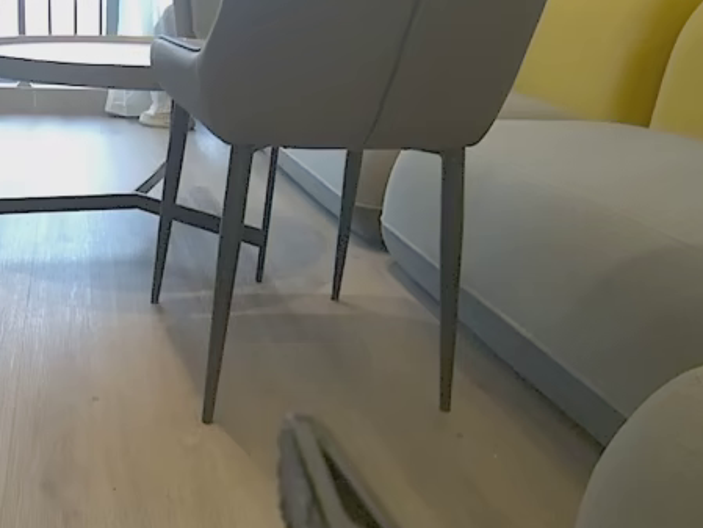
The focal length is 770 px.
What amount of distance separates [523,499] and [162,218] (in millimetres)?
867

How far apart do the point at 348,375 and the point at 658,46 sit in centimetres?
132.3

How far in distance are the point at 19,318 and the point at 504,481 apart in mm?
923

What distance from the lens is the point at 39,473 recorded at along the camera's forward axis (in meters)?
0.957

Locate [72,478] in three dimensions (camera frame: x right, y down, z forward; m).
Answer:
(-0.369, 0.288, 0.963)

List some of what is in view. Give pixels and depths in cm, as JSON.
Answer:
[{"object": "round table", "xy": [47, 57], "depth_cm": 151.7}]

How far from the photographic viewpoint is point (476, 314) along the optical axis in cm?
151.8

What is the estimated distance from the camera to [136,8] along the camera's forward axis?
159.88 inches

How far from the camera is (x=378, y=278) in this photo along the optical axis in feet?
6.115

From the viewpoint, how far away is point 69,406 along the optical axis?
3.717 ft

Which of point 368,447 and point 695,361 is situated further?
point 368,447

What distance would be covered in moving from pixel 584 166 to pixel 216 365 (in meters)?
0.706

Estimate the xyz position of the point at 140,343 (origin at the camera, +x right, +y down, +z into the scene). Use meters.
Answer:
(-0.385, 0.144, 1.372)

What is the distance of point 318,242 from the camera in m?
2.076

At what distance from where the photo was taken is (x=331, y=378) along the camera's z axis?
135.1cm

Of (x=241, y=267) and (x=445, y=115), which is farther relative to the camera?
(x=241, y=267)

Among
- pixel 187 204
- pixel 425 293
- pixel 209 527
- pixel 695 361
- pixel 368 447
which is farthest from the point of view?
pixel 187 204

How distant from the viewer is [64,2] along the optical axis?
396.8cm
